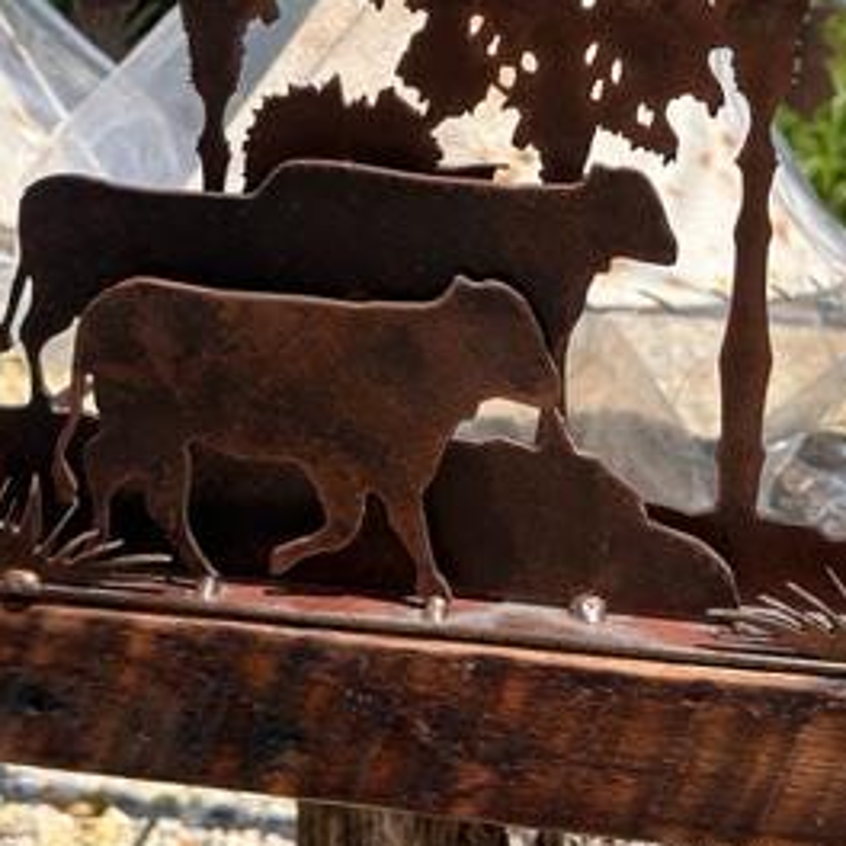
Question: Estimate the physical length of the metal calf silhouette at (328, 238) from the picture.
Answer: 255 mm

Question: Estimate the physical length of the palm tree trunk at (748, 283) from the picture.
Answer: 194 mm

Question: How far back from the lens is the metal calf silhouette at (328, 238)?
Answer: 1079 mm

